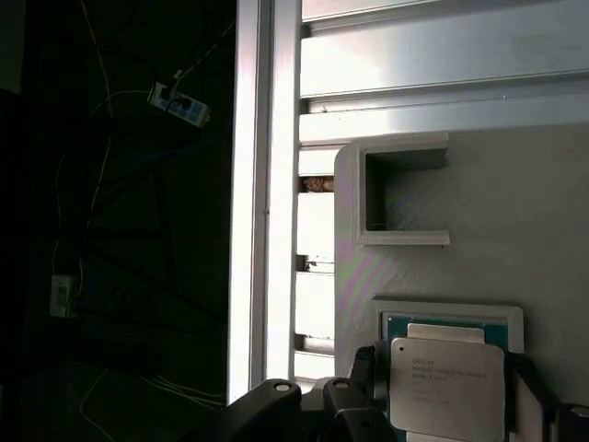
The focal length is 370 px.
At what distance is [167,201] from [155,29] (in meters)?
0.489

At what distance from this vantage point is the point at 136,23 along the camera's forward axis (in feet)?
3.425

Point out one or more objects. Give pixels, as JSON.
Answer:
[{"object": "cpu", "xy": [447, 396]}]

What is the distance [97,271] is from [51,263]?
20.7 centimetres

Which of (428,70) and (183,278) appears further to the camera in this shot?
(183,278)

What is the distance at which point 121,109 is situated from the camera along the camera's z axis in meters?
1.061

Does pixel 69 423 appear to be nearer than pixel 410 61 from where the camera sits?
No

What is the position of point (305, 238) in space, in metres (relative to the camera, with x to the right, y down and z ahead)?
(0.006, 0.005, 0.174)

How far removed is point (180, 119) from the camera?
986 millimetres

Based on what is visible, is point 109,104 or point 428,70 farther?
point 109,104

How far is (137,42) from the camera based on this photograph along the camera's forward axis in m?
1.044

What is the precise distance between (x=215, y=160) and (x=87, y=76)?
1.769 ft

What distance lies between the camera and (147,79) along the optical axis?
103.0cm

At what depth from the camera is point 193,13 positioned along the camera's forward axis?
0.981m

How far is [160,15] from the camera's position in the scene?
3.330 feet

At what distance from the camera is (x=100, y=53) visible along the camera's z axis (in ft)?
3.595

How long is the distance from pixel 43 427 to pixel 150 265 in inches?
28.61

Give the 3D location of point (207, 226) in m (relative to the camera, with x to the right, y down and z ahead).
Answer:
(-0.225, -0.003, 0.964)
